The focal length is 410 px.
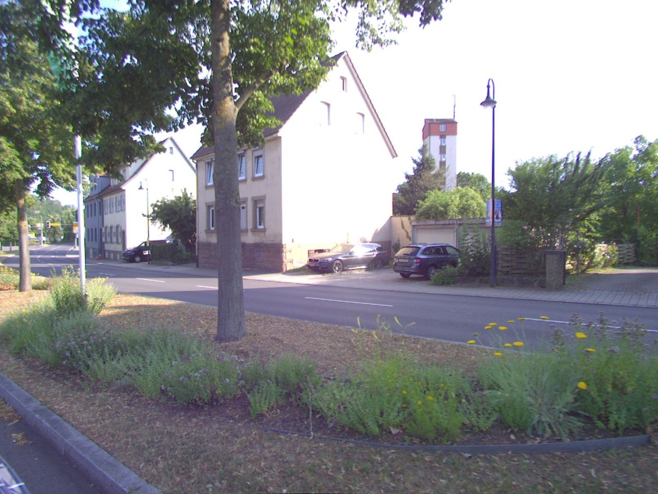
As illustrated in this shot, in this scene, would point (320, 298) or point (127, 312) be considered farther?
point (320, 298)

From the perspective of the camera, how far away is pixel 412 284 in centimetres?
1605

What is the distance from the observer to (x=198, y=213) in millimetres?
27343

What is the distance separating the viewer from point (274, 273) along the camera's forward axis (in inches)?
847

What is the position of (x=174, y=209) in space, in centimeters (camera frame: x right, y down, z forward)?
(-1232, -290, 3196)

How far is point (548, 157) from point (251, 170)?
14.6 m

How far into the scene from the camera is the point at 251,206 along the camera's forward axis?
23.1 m

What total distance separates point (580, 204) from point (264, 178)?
15.1 m

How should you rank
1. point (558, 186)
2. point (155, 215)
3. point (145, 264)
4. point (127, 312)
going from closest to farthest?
point (127, 312)
point (558, 186)
point (155, 215)
point (145, 264)

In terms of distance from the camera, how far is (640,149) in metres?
33.6

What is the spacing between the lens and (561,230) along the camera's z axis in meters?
17.0

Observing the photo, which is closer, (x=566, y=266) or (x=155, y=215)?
(x=566, y=266)

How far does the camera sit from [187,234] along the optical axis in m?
32.8

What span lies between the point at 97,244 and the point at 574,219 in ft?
153

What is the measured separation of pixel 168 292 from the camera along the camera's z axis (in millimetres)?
14363

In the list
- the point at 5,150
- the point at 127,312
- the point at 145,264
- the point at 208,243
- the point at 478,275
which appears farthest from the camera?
the point at 145,264

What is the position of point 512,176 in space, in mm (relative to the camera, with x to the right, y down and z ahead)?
(7782, -2900, 17897)

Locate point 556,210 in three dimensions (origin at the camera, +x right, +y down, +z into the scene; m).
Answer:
(8.84, -1.38, 16.47)

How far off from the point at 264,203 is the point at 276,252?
278cm

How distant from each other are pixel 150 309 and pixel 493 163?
1145 centimetres

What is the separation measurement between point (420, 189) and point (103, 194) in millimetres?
36674

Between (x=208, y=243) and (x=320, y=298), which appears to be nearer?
(x=320, y=298)

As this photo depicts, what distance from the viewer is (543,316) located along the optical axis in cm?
894
